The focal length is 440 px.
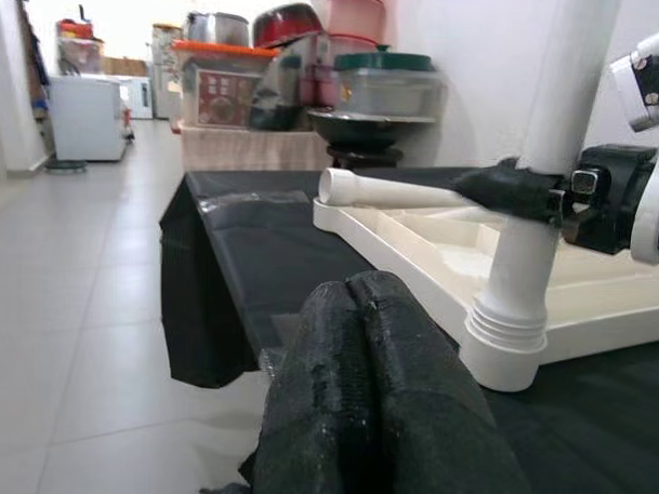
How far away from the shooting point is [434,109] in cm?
139.8

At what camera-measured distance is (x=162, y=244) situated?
3.055 ft

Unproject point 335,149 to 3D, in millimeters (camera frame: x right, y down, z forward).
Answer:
(24, -311, 1400)

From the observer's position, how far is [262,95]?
1.523 metres

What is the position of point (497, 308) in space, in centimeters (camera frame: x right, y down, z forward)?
(11.4, 4.2, 29.9)

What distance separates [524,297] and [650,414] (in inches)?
4.81

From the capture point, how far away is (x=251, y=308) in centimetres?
40.7

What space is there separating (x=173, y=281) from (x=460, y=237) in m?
0.646

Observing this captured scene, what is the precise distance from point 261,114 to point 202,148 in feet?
0.774

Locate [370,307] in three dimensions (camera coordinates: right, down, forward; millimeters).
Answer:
(8, 11, 79)

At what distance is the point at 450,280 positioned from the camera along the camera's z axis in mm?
352

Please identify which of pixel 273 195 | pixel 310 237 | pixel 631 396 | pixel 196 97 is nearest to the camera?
pixel 631 396

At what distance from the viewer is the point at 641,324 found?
36.7 centimetres

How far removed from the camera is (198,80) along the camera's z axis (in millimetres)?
1444

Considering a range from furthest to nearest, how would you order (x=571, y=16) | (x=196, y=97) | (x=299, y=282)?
(x=196, y=97) → (x=299, y=282) → (x=571, y=16)

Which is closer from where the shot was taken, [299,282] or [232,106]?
[299,282]

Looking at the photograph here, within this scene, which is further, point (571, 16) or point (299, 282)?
point (299, 282)

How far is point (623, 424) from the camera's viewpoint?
0.962ft

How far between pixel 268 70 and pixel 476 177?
1383 millimetres

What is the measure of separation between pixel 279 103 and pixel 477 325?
1.413 meters

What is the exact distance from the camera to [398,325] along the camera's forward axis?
73mm

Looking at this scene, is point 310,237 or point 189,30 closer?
point 310,237

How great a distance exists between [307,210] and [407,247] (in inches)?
9.23
